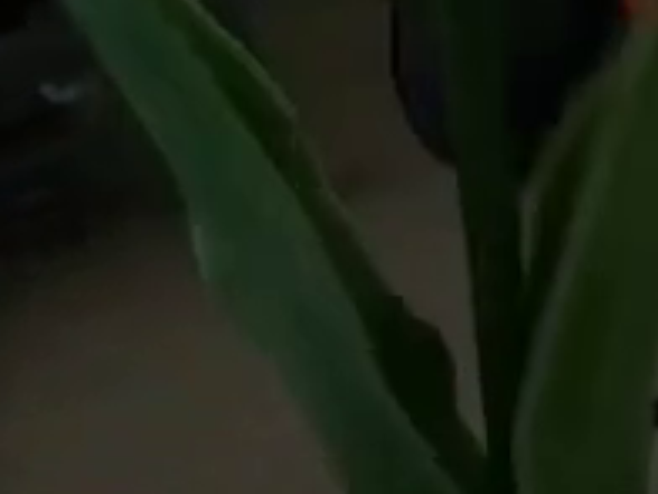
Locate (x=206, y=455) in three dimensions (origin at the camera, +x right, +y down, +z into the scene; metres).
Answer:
(-0.226, 0.386, 2.002)

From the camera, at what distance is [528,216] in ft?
0.32

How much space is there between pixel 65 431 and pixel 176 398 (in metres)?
0.22

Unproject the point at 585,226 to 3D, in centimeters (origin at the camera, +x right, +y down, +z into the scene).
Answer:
(2.2, -0.2, 9.4)

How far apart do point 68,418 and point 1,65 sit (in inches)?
36.28

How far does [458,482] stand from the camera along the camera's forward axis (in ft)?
0.33

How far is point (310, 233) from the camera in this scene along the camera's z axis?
0.319 feet

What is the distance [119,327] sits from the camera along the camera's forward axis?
2454 mm

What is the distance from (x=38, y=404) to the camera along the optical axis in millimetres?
2236

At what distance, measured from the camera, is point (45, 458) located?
207.2 centimetres

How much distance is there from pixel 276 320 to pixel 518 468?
0.03 metres

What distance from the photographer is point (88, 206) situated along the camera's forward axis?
3023mm

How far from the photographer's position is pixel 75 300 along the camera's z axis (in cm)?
258.8

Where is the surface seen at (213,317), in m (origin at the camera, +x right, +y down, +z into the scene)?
(-0.253, 0.159, 2.423)

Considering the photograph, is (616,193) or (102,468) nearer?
(616,193)

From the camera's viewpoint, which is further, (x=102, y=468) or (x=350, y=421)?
(x=102, y=468)

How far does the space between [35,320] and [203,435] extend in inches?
26.00

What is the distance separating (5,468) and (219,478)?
43.3 cm

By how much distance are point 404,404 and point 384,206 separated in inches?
104.72

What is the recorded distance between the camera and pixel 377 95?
339.3cm
